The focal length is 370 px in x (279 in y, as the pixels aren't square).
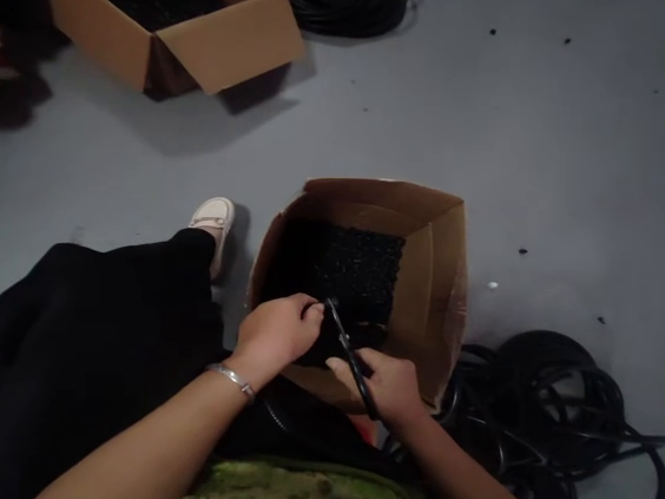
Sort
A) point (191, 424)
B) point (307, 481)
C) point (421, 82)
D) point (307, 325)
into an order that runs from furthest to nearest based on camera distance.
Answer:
point (421, 82), point (307, 325), point (307, 481), point (191, 424)

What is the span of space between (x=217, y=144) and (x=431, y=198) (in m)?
0.556

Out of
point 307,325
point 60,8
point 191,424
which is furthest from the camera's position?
point 60,8

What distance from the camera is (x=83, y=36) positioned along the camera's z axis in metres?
0.792

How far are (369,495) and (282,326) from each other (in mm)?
185

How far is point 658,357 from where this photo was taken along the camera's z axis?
1109 mm

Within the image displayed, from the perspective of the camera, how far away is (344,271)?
82.2 centimetres

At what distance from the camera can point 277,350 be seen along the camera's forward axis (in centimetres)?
32.8

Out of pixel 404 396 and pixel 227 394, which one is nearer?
pixel 227 394

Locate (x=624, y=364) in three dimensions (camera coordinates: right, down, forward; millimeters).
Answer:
(828, 430, 1076)

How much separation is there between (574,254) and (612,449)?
0.634 metres

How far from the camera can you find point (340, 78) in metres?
1.046

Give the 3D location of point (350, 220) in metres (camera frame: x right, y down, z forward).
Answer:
(0.037, -0.086, 0.810)

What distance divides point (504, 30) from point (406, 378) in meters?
1.493

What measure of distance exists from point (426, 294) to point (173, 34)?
2.654ft

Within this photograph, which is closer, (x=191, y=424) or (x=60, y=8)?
(x=191, y=424)

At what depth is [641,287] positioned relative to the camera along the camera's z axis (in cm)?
115.6

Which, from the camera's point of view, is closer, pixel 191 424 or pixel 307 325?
pixel 191 424

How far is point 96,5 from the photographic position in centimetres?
69.6

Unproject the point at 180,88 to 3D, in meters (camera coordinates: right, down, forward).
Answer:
(-0.355, -0.496, 0.853)

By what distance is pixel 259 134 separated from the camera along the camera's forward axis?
3.014ft

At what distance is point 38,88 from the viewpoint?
2.701ft

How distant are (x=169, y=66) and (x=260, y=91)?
22.7 cm
